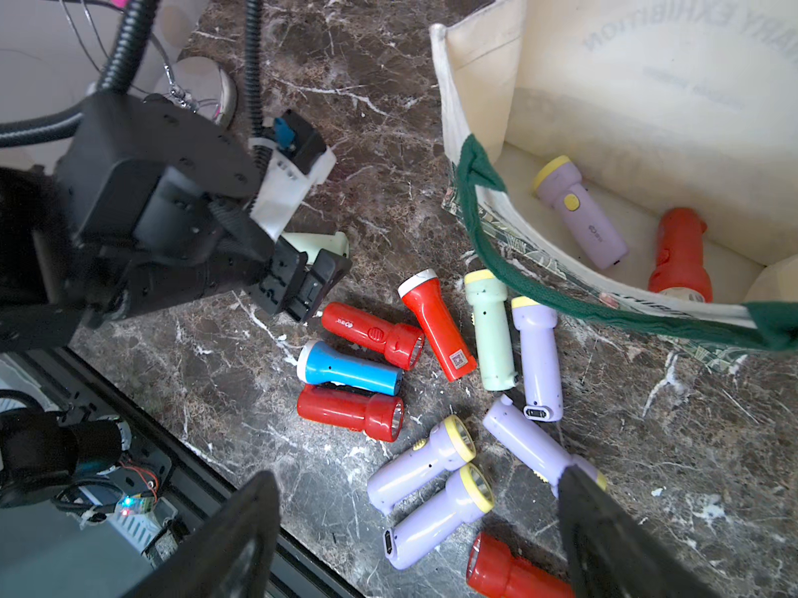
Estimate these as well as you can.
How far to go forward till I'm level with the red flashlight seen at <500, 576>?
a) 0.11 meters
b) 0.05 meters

a) 0.11 meters

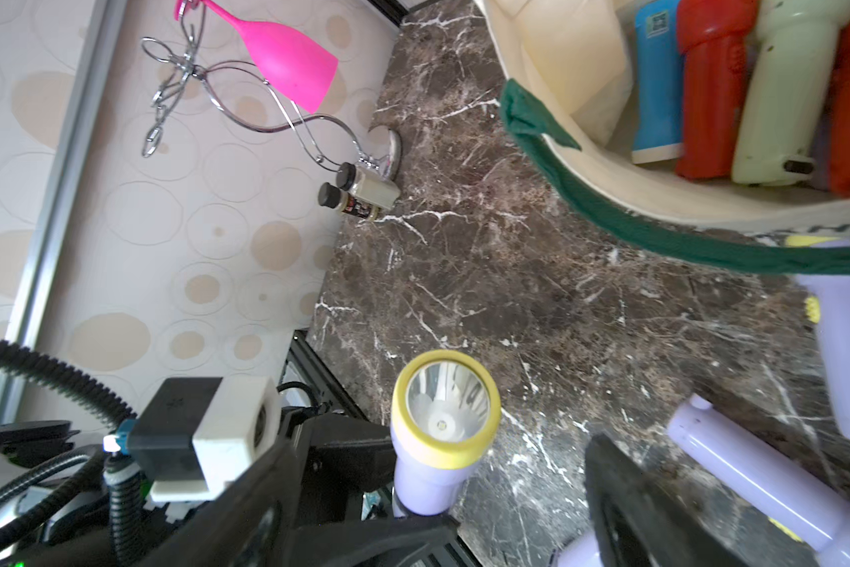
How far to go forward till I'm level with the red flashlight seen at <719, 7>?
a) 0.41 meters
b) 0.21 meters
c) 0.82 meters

b) 0.21 meters

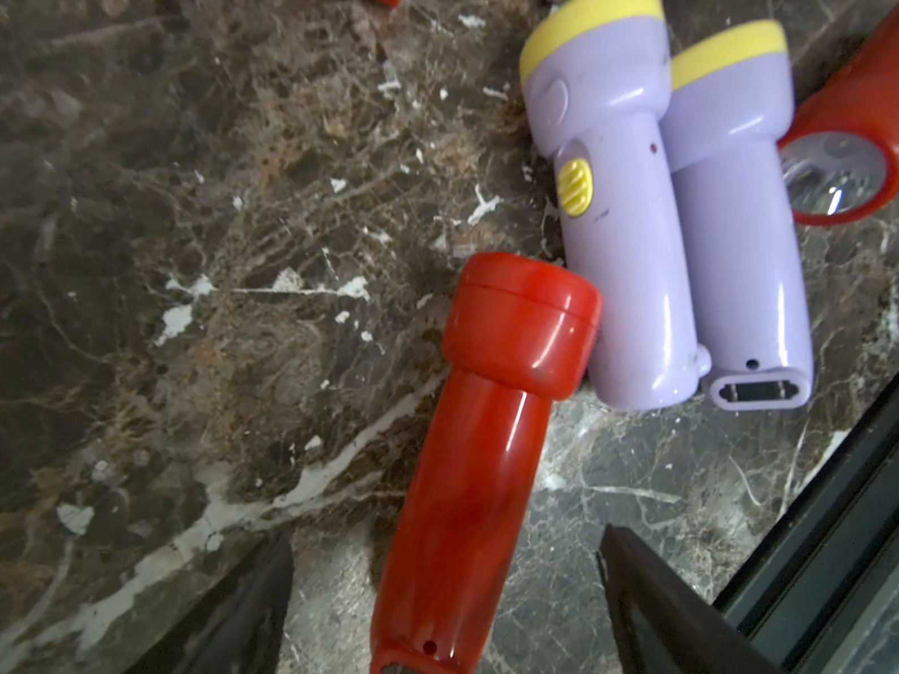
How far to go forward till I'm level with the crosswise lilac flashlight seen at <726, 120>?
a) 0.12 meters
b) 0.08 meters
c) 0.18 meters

b) 0.08 meters

